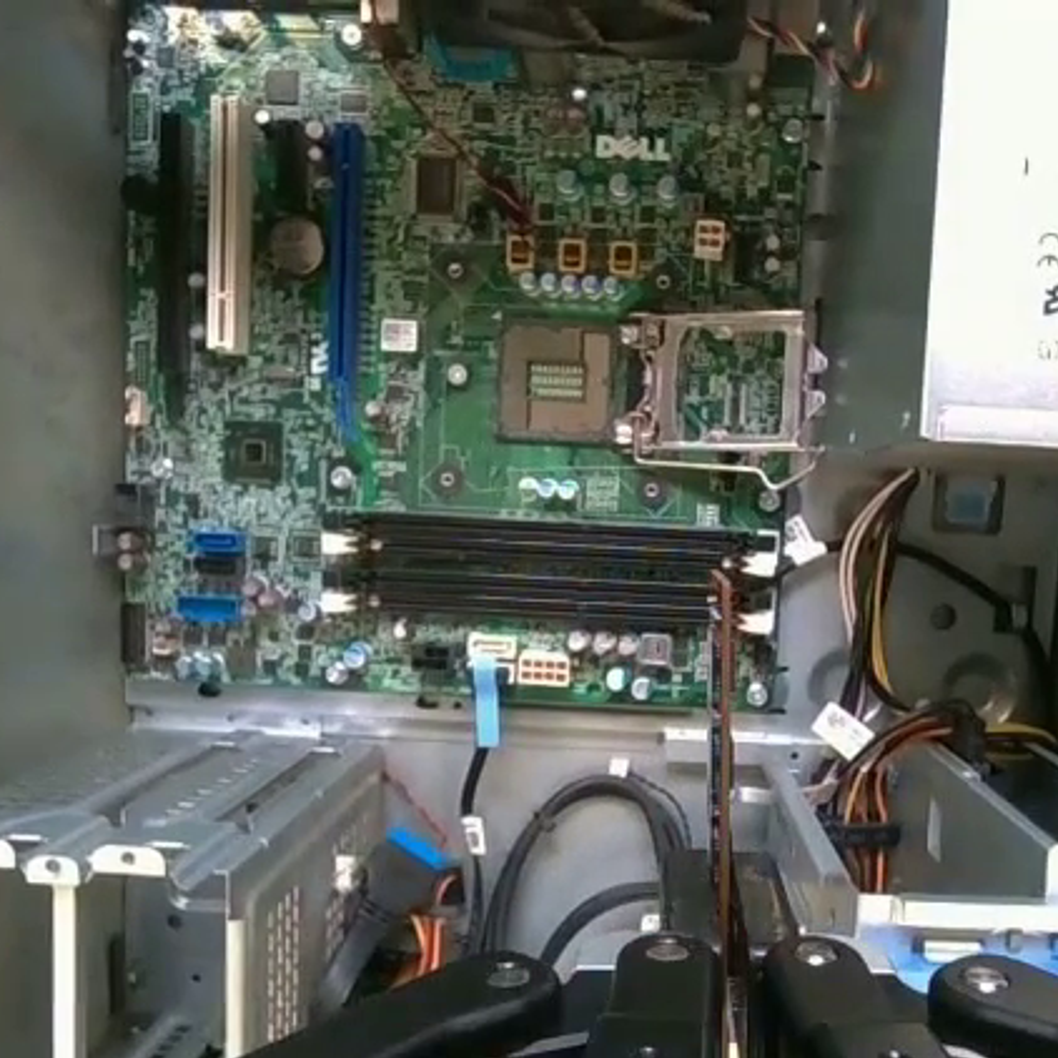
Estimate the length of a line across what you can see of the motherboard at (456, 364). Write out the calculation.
Actual size: about 24.4 cm
Opposite edges: (130, 346), (811, 384)
Size in the image = sqrt((811 - 130)^2 + (384 - 346)^2) = 682 px
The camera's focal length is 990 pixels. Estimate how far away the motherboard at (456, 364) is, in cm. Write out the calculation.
Depth = focal length * actual size / size in the image = 990 * 24.4 / 682 = 35.4 cm
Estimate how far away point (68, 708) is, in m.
0.337
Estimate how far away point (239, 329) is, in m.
0.346
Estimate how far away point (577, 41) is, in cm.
29.4
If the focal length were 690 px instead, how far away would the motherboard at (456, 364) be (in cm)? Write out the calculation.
Depth = focal length * actual size / size in the image = 690 * 24.4 / 682 = 24.7 cm
